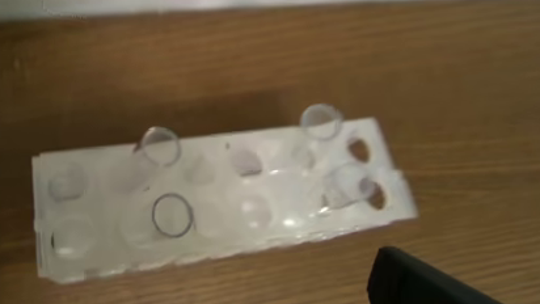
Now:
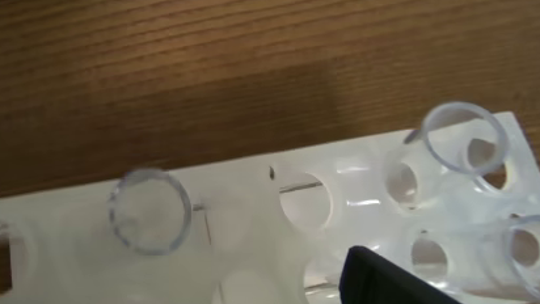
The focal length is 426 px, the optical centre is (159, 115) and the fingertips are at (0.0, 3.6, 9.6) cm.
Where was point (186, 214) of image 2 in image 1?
[178, 151]
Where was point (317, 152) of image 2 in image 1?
[255, 135]
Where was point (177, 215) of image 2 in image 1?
[173, 150]
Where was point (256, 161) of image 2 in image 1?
[219, 138]
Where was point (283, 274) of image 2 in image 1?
[230, 202]
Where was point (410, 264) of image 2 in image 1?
[305, 201]
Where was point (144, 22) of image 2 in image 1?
[149, 54]
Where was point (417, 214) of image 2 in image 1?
[311, 173]
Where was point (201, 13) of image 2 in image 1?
[191, 49]
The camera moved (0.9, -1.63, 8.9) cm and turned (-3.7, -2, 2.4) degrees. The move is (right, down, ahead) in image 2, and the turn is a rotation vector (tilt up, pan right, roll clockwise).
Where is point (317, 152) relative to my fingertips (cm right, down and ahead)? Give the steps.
In image 1: (255, 135)
Lens distortion: small
Corrected for the turn = (255, 135) rotated by (3.7, 2, -2.4) degrees = (271, 103)
Parallax in y = 103 − 152 = -49 px
Pixels from centre = 103 − 115 = -12 px
Depth = (focal length × move down − pixels from centre × move ahead) ÷ parallax = (426 × (-1.63) − (-12) × 8.9) ÷ (-49) = (-694.38 − (-106.8)) ÷ (-49) = -587.58 ÷ (-49) = 12.0 cm
Right of the camera = (x − centre x) × depth ÷ focal length = (317 − 159) × 12.0 ÷ 426 = 4.5 cm
Down from the camera = (y − centre y) × depth ÷ focal length = (152 − 115) × 12.0 ÷ 426 = 1.0 cm
Offset = (right, down, depth) − fingertips = (4.5, 1.0, 12.0) − (0.0, 3.6, 9.6) = (4.5, -2.6, 2.4) cm
Between the fingers? no
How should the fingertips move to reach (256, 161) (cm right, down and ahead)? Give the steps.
In image 1: (219, 138)
Lens distortion: small
Corrected for the turn = (219, 138) rotated by (3.7, 2, -2.4) degrees = (235, 108)
Parallax in y = 108 − 161 = -53 px
Pixels from centre = 108 − 115 = -7 px
Depth = (focal length × move down − pixels from centre × move ahead) ÷ parallax = (426 × (-1.63) − (-7) × 8.9) ÷ (-53) = (-694.38 − (-62.3)) ÷ (-53) = -632.08 ÷ (-53) = 11.9 cm
Right of the camera = (x − centre x) × depth ÷ focal length = (256 − 159) × 11.9 ÷ 426 = 2.7 cm
Down from the camera = (y − centre y) × depth ÷ focal length = (161 − 115) × 11.9 ÷ 426 = 1.3 cm
Offset = (right, down, depth) − fingertips = (2.7, 1.3, 11.9) − (0.0, 3.6, 9.6) = (2.7, -2.3, 2.3) cm
Between the fingers? no
